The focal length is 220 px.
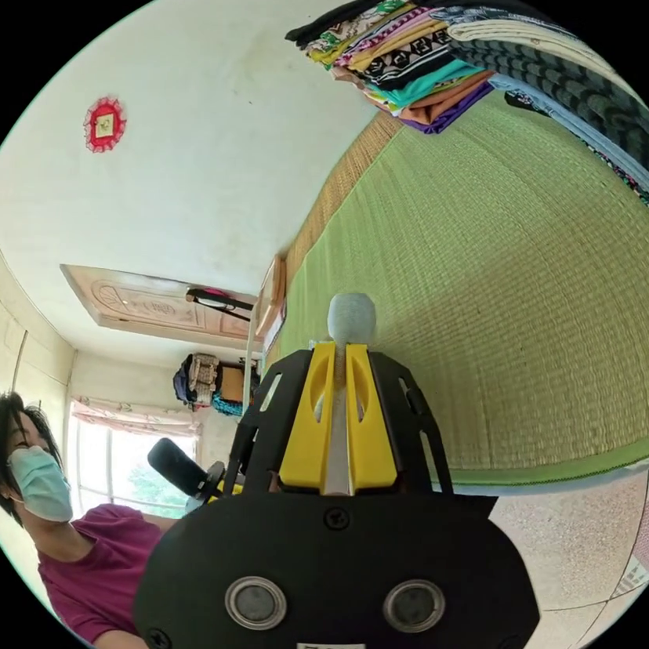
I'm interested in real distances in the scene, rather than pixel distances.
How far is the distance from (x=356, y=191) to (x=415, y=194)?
303mm

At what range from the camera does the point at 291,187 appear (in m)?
0.933

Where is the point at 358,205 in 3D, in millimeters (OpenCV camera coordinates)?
(98, -365, 625)

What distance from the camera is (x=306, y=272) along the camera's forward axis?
0.919m

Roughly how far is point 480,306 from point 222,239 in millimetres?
1313

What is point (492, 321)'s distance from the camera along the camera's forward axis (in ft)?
0.766

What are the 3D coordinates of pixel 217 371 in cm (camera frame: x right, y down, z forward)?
(-136.8, 56.9, 258.3)

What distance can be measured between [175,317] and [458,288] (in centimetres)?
244.6

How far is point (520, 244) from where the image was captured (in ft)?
0.685

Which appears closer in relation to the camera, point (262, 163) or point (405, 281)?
point (405, 281)

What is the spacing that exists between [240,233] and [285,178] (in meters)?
0.421

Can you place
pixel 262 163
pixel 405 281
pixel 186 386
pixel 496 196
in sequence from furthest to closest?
pixel 186 386 → pixel 262 163 → pixel 405 281 → pixel 496 196

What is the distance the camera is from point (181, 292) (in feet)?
5.307

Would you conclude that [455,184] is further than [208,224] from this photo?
No

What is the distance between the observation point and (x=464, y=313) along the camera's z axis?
27.4cm

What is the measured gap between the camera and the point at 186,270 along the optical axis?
1.379 m

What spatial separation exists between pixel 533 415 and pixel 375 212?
1.821 feet

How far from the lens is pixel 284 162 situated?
2.698 ft

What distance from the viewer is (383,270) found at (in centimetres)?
46.1

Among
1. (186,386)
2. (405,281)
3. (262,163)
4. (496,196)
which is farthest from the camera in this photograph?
(186,386)

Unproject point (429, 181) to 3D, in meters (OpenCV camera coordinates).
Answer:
(0.210, -0.304, 0.377)

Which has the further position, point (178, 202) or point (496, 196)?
point (178, 202)

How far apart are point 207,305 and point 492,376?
71.75 inches
